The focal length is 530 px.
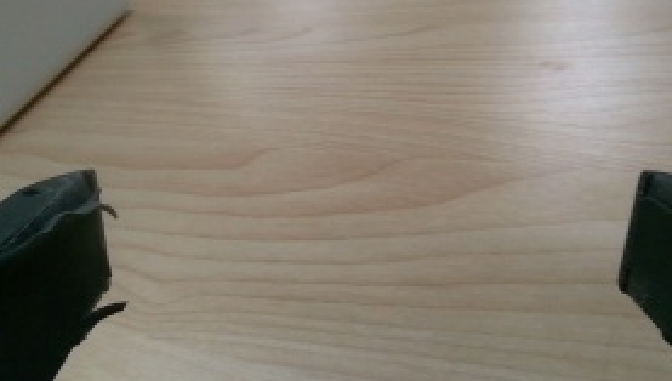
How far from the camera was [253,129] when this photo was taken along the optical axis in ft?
0.716

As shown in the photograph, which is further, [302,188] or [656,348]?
[302,188]

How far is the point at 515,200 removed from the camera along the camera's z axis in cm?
16.8

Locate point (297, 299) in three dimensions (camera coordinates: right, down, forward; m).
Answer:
(-0.011, 0.031, 0.155)

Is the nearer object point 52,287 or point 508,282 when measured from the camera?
point 52,287

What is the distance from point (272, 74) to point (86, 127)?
9.2 centimetres

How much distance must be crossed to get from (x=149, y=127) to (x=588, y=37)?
0.645 ft

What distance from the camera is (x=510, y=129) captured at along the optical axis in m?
0.192

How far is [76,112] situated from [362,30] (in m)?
0.149

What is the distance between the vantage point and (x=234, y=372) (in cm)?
14.2

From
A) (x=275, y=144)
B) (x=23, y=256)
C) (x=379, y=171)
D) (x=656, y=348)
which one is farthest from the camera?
(x=275, y=144)

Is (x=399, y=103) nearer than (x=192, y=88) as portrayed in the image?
Yes

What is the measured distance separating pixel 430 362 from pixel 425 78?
12.8 cm

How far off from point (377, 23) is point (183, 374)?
19.3cm

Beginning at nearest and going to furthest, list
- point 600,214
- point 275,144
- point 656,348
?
point 656,348 → point 600,214 → point 275,144

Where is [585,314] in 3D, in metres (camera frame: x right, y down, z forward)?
(0.063, 0.031, 0.137)

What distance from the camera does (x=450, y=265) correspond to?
0.508ft

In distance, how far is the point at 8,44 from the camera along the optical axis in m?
0.245

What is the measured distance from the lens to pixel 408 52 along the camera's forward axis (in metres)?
0.241

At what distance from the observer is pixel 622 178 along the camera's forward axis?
167mm

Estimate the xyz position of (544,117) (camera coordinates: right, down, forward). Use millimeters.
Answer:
(76, -27, 193)

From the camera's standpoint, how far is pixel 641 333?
13.2 cm
